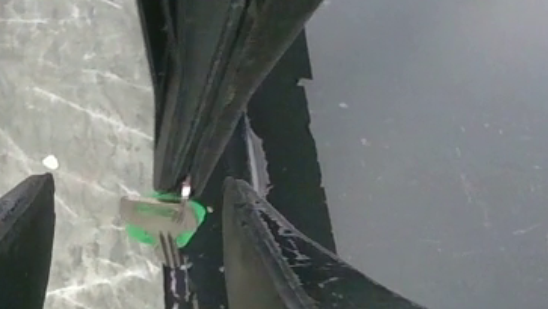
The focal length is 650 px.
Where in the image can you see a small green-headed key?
(157,219)

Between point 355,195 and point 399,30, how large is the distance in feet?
0.583

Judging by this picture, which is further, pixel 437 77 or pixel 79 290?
pixel 437 77

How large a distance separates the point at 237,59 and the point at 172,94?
22 mm

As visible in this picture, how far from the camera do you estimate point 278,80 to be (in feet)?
1.682

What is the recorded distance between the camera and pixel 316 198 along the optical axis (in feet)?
1.558

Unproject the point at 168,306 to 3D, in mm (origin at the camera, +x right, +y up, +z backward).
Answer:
(-66, -94, -403)

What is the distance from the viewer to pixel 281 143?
486 mm

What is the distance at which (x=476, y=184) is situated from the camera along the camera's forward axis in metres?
0.537

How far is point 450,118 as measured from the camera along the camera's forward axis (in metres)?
0.561

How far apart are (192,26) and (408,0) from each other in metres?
0.490

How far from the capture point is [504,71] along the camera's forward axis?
61.3 centimetres

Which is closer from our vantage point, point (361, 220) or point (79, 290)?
point (79, 290)

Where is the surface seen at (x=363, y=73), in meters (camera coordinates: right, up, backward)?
(0.070, 0.067, -0.549)

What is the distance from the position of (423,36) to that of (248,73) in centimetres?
45.7

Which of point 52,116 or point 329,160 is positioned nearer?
point 52,116

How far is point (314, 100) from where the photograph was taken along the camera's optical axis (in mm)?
518

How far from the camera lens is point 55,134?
0.426 meters
